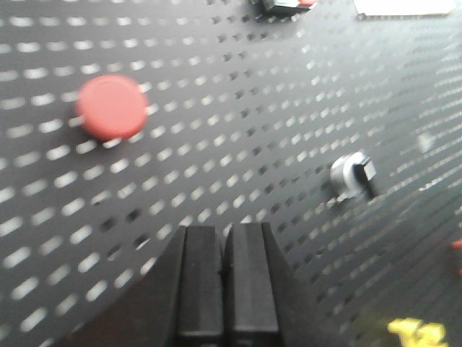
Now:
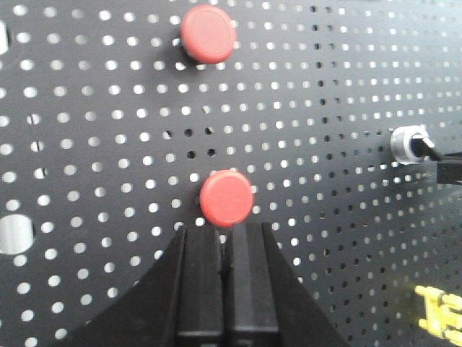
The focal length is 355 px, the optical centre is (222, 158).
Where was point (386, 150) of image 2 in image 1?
[329, 187]
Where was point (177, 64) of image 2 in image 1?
[80, 147]
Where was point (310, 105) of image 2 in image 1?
[242, 158]
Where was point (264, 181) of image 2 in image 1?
hidden
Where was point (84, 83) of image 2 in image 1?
out of view
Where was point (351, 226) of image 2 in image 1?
[311, 277]
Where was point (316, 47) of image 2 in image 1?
[237, 96]
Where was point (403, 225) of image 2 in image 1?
[362, 260]
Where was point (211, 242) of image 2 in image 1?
on the gripper
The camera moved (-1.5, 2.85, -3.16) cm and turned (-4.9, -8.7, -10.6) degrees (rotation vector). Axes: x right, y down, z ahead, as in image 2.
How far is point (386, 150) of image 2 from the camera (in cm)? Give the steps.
Same point in image 1: (329, 187)
Lens distortion: small
Corrected for the turn = (329, 187) rotated by (4.9, 8.7, 10.6) degrees = (385, 183)
Shift in y = 183 - 150 = 33 px
Pixels from centre = 183 - 158 = 25 px
Depth = (focal length * move down - pixels from centre * move ahead) / shift = (355 * 2.85 - 25 * (-3.16)) / 33 = (1011.75 - (-79)) / 33 = 1090.75 / 33 = 33.1 cm
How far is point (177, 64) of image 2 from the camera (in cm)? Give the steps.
Same point in image 1: (80, 147)
Lens distortion: small
Corrected for the turn = (80, 147) rotated by (4.9, 8.7, 10.6) degrees = (145, 98)
Shift in y = 98 - 64 = 34 px
Pixels from centre = 98 - 158 = -60 px
Depth = (focal length * move down - pixels from centre * move ahead) / shift = (355 * 2.85 - (-60) * (-3.16)) / 34 = (1011.75 - 189.6) / 34 = 822.15 / 34 = 24.2 cm
